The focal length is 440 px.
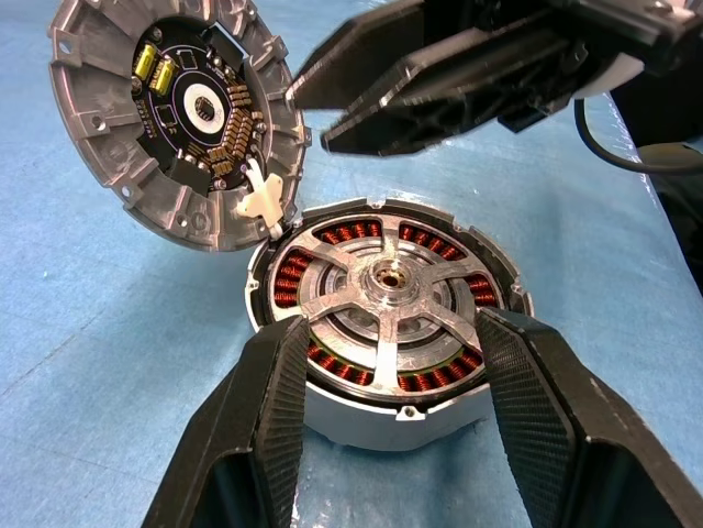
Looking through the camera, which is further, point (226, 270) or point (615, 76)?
point (226, 270)

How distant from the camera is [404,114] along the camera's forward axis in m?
0.099

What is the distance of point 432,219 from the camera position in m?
0.170

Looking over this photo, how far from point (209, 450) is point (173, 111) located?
0.106 metres

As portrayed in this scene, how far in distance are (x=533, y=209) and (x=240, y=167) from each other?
17.7 centimetres

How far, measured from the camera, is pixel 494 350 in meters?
0.098

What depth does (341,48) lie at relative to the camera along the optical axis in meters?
0.121

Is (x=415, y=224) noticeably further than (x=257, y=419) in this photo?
Yes

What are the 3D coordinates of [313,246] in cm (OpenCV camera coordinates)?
(-1.3, -0.7, 15.3)

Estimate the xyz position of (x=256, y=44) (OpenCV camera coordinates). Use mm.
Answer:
(-33, -77, 148)

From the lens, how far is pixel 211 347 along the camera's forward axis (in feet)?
0.525

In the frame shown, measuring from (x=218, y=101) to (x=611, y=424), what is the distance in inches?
5.49

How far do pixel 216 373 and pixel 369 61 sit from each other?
11.5cm

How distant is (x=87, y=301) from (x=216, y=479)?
0.135 metres

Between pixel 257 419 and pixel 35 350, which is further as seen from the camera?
pixel 35 350

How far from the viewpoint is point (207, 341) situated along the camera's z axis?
0.529 ft

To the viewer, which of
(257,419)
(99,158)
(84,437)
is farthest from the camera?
(84,437)

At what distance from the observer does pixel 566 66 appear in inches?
4.43

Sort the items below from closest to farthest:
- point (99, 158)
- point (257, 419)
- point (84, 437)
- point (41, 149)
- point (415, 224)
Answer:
point (257, 419), point (99, 158), point (84, 437), point (415, 224), point (41, 149)

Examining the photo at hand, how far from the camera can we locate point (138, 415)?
0.139 m

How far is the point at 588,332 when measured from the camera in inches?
7.48

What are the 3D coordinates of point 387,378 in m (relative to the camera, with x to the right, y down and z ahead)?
(0.010, 0.031, 0.122)
